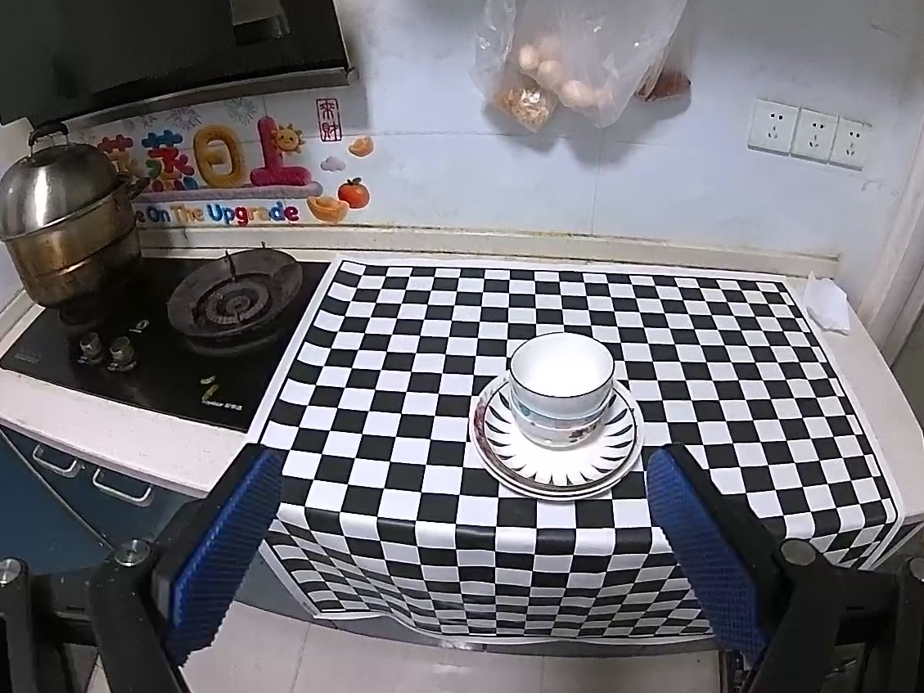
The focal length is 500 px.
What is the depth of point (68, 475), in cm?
64.0
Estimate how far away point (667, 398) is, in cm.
64.1
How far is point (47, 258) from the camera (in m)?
0.659
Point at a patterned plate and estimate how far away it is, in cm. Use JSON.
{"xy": [583, 469], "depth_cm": 53.3}
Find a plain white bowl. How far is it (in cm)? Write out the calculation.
Pixel: (561, 373)
Edge pixels: (509, 369), (612, 384)
Apparent size = √((612 − 509)² + (384 − 369)²) = 104 px
Actual size ≈ 10.9 cm
Depth = focal length × actual size ÷ apparent size = 500 × 10.9 ÷ 104 = 52.4 cm
